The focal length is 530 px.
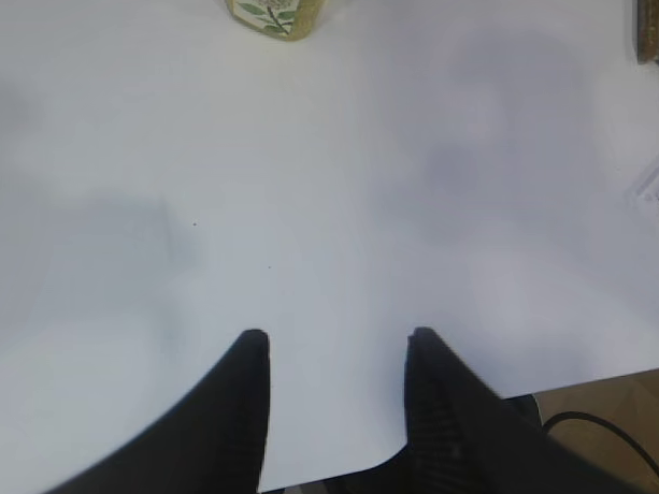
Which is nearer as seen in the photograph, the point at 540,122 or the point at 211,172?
the point at 211,172

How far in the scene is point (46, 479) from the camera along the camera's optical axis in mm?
294

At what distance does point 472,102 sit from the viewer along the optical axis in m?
0.37

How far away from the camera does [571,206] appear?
1.224ft

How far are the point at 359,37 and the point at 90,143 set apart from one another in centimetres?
18.7

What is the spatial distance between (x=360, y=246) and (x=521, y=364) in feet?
0.43

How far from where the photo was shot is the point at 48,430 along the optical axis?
297 millimetres

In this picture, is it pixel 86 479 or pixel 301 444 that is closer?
pixel 86 479

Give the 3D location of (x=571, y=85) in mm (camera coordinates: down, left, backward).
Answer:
(-118, -176, -384)

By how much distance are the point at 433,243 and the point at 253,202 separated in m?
0.12

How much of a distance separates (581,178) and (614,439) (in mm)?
957

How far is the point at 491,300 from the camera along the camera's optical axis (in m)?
0.35

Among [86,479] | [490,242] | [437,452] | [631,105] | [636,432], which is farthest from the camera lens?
[636,432]

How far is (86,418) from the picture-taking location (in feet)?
0.99

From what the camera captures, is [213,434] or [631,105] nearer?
[213,434]

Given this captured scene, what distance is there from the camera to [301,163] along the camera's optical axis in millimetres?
339

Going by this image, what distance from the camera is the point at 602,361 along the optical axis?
14.37 inches

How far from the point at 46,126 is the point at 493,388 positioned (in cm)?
32.1

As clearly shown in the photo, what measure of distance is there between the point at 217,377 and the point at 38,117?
0.28 m

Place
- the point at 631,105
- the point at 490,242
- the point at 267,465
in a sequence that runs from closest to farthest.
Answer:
1. the point at 267,465
2. the point at 490,242
3. the point at 631,105

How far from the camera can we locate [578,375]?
1.184 feet

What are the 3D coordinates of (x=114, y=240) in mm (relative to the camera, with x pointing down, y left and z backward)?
(-4, 127, -313)

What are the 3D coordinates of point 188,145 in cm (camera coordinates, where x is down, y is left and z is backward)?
(-6.3, 8.7, -32.7)
